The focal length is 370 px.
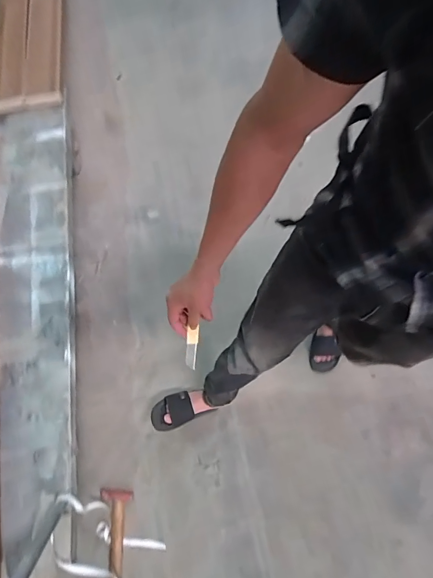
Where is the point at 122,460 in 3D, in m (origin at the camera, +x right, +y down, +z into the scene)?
(-0.321, 0.583, 1.176)

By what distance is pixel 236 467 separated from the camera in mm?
1225

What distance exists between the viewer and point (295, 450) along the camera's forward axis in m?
1.252

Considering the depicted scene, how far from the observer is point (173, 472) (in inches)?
47.37

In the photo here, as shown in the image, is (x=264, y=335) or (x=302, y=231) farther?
(x=264, y=335)

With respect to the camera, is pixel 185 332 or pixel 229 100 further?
pixel 229 100

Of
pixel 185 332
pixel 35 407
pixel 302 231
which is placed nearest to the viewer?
pixel 302 231

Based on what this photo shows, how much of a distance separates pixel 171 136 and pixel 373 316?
4.904 feet

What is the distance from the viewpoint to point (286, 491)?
120.2 centimetres

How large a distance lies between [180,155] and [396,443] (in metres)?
1.502

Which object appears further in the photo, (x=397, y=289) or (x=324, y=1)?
(x=397, y=289)

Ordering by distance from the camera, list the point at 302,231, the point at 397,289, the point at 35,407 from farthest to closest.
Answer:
the point at 35,407, the point at 302,231, the point at 397,289

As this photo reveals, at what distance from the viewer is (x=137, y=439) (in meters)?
1.203

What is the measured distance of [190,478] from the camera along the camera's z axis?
1.202 m

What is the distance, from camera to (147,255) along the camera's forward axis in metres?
1.495

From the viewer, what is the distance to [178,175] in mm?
1771

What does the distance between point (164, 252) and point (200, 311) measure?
93.3 cm

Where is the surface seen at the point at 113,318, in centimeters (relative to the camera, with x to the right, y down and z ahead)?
(-40.4, 12.4, 140.7)

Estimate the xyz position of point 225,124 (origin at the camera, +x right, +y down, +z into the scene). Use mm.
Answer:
(39, -801, 1905)

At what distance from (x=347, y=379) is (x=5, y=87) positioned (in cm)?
179.0

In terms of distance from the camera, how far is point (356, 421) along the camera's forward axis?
126.9 cm

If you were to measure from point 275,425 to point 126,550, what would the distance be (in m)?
0.635

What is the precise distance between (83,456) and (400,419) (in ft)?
3.545
